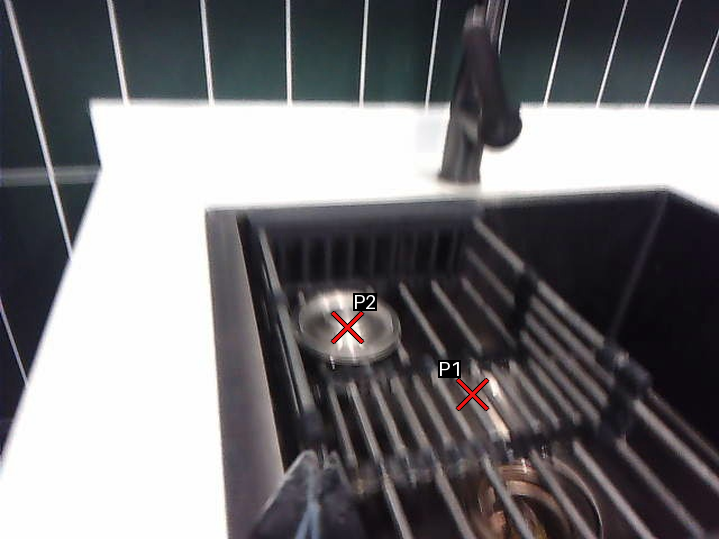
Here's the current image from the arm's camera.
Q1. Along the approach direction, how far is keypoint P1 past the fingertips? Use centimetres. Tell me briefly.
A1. About 20.5 cm, forward only.

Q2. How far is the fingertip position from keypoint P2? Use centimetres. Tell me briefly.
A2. 29.1 cm in a straight line.

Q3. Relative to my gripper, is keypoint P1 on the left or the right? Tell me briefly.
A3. I'd say right.

